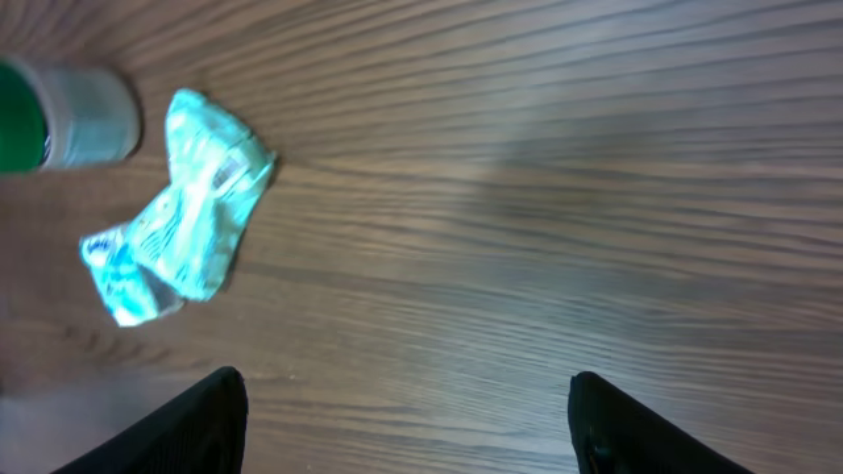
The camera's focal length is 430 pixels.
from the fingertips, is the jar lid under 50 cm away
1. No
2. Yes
2
